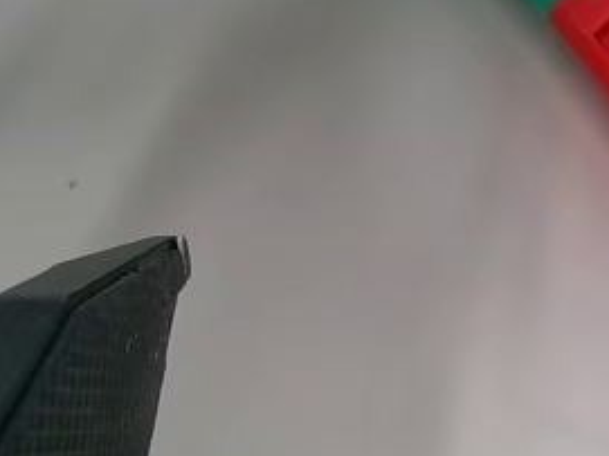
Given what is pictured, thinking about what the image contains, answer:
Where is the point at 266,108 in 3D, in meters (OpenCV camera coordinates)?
(-0.009, -0.031, 0.234)

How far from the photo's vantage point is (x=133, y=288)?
9.2 cm

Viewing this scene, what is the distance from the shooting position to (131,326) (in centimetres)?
9.0

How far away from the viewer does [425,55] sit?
0.249m

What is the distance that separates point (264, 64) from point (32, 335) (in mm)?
177

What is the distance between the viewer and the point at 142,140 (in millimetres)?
226

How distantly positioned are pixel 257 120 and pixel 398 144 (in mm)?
37

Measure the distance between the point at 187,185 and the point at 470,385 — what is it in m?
0.082

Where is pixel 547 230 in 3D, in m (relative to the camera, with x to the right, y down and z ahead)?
(0.062, 0.001, 0.220)

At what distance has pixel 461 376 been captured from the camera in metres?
0.197

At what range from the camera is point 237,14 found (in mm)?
252

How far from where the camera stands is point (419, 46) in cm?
25.1

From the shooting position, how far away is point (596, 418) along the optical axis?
194mm

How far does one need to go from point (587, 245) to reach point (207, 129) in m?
0.100

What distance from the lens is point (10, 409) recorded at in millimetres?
68

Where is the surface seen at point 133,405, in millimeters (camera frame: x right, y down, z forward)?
(-16, 17, 90)
